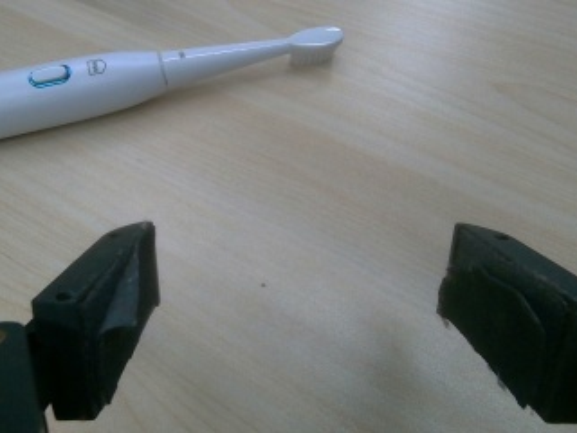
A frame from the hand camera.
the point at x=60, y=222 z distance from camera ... 14 cm
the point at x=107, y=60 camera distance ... 16 cm
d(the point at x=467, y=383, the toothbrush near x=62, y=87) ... 18 cm
